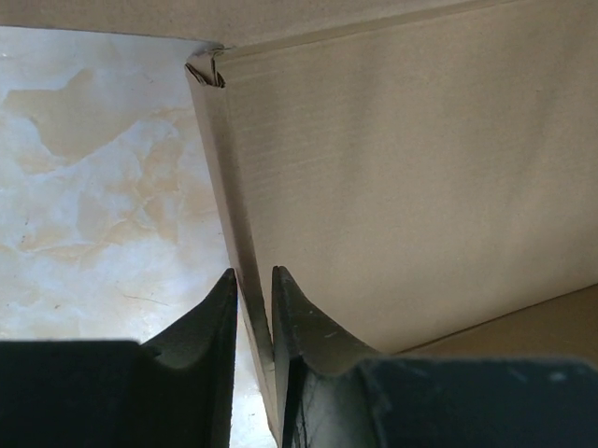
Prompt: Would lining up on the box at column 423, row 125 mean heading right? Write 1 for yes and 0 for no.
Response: 1

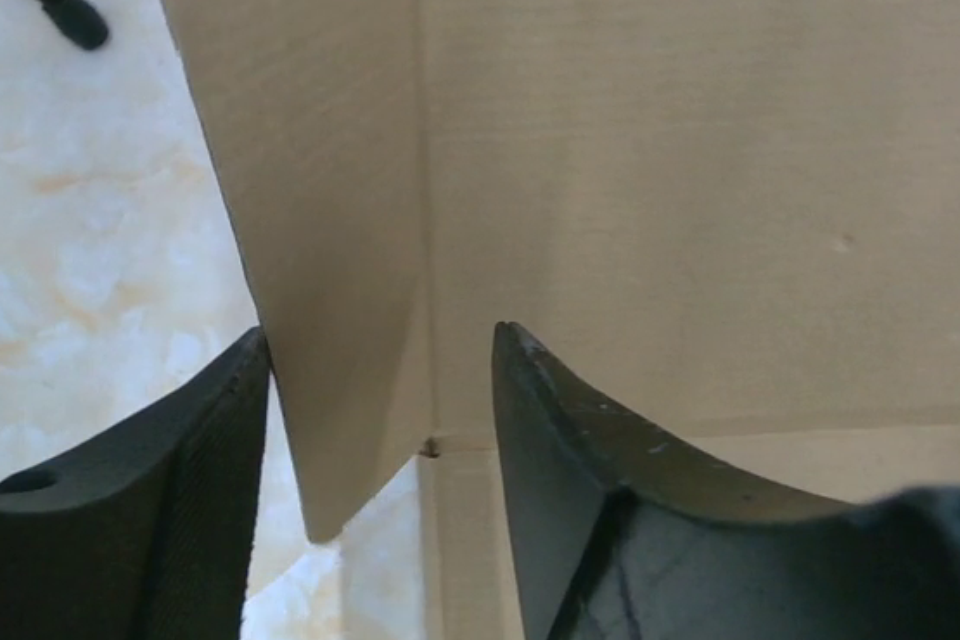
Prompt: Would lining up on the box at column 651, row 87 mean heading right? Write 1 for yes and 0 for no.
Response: 1

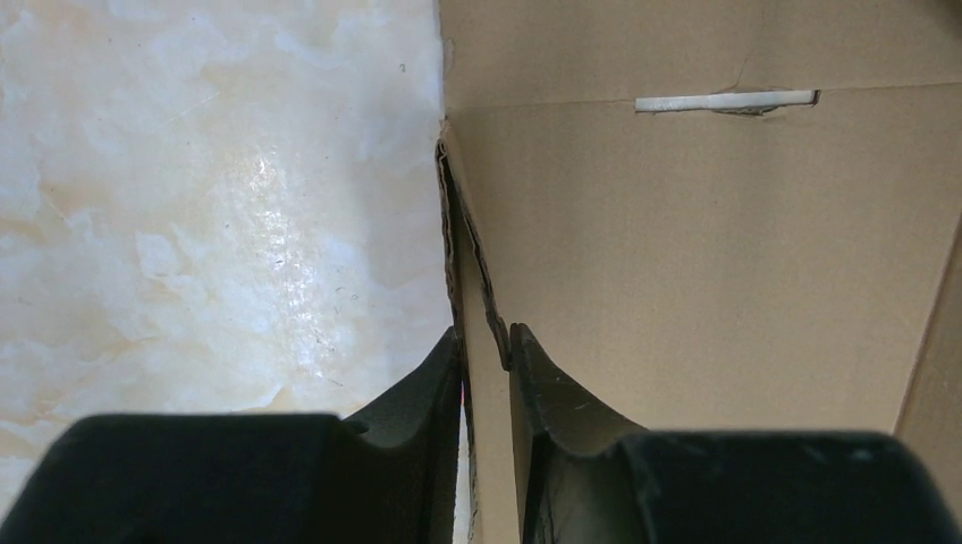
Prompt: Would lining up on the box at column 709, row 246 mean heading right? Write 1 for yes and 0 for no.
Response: 1

